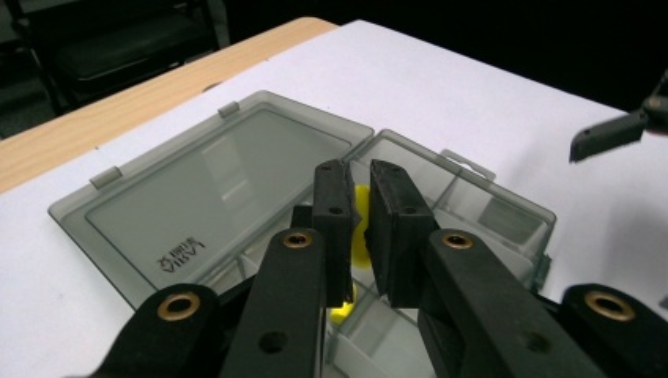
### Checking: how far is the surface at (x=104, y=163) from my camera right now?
About 276 mm.

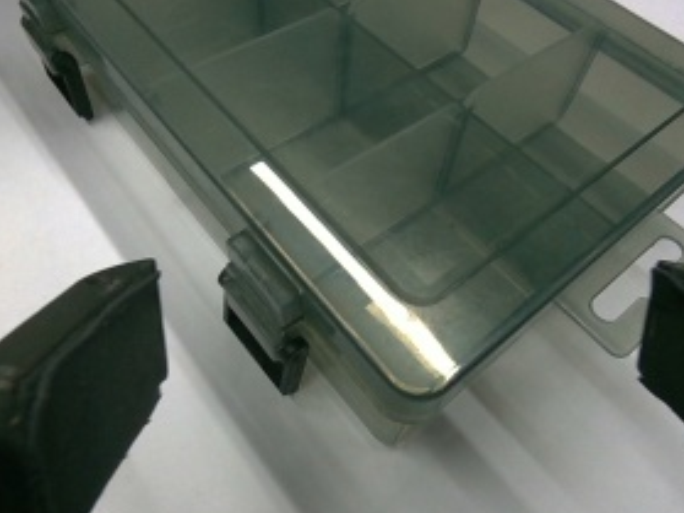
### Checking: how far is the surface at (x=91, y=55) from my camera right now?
About 146 mm.

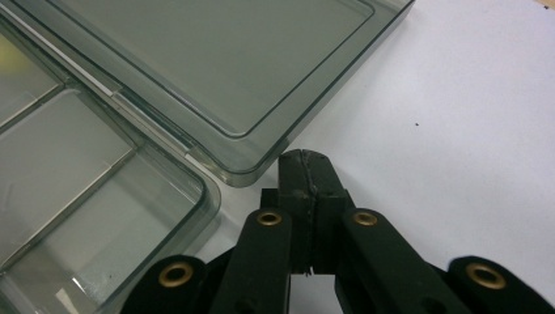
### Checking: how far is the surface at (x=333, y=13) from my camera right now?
About 149 mm.

